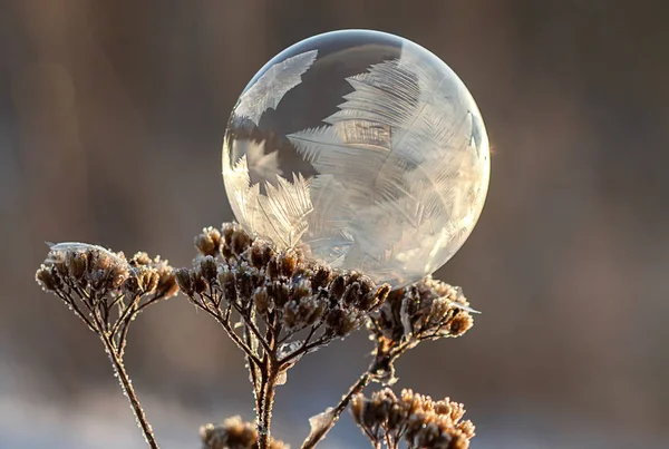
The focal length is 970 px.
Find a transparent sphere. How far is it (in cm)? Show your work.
Pixel: (359, 155)
Edges: (234, 108), (484, 199)
Size in the image = √((484 - 234)² + (199 - 108)²) = 266 px
Actual size ≈ 4.8 cm
Distance = focal length · actual size / size in the image = 970 · 4.8 / 266 = 17.5 cm
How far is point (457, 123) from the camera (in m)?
0.178
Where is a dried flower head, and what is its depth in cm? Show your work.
Pixel: (277, 291)
Edges: (176, 271), (366, 315)
Size in the image = √((366 - 176)² + (315 - 271)²) = 195 px
Actual size ≈ 3.6 cm
Distance = focal length · actual size / size in the image = 970 · 3.6 / 195 = 17.9 cm
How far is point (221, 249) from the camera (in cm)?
20.6
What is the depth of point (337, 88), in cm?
17.5
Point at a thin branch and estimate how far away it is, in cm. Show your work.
Pixel: (76, 310)
Edges: (57, 291), (97, 331)
Size in the image = √((97 - 57)² + (331 - 291)²) = 57 px
Actual size ≈ 1.2 cm
Distance = focal length · actual size / size in the image = 970 · 1.2 / 57 = 20.4 cm
